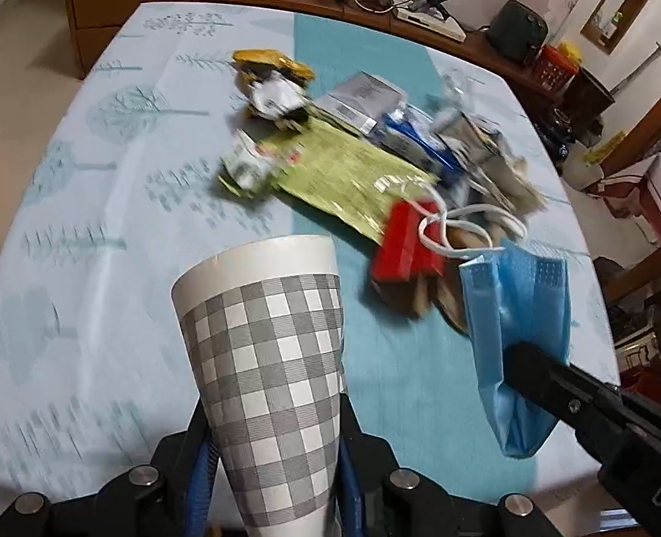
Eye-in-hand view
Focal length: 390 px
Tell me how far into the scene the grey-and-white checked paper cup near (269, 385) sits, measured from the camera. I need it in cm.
8.6
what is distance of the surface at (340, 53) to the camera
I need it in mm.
500
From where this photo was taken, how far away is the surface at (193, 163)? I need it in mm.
329
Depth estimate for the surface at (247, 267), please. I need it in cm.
9.2
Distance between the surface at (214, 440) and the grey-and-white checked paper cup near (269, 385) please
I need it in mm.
25
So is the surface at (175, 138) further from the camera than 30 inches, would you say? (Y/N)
N.
